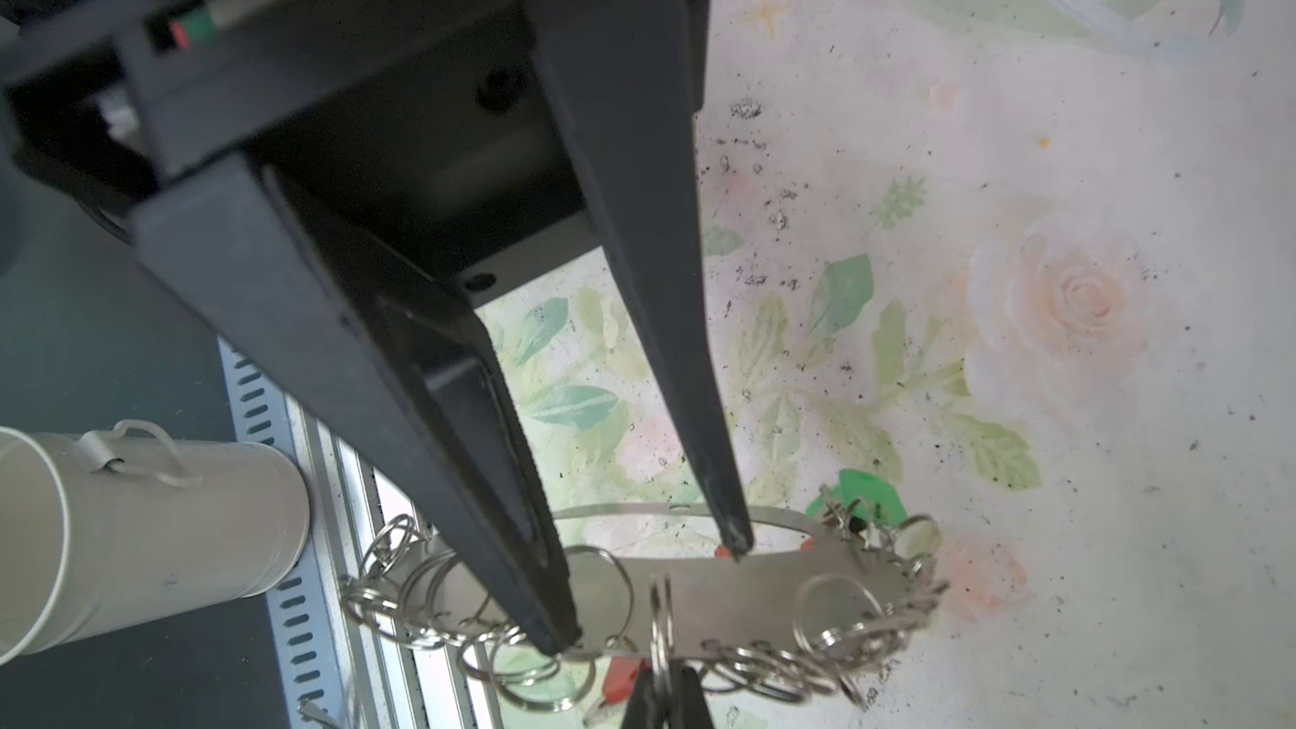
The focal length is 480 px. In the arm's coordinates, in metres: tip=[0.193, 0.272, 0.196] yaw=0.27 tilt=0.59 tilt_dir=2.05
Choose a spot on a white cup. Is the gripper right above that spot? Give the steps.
White cup: pixel (136, 528)
Where the gripper would land: (706, 549)
Offset right in the picture ≈ -0.251 m
Offset up in the picture ≈ 0.020 m
Picture right, in the arm's axes = (cos(yaw), sin(yaw)) = (cos(0.27), sin(0.27)) = (0.964, 0.267)
Picture up, in the arm's axes = (-sin(yaw), cos(yaw)) = (-0.267, 0.964)
Move = offset right × picture right + offset up × picture up = -0.251 × (0.964, 0.267) + 0.020 × (-0.267, 0.964) = (-0.247, -0.048) m
New position = tip + move = (0.193, 0.272) + (-0.247, -0.048) = (-0.054, 0.224) m
Distance to move = √((-0.247)² + (-0.048)²) = 0.252 m
Lined up (within 0.02 m)? 0.252 ≥ 0.02, so no
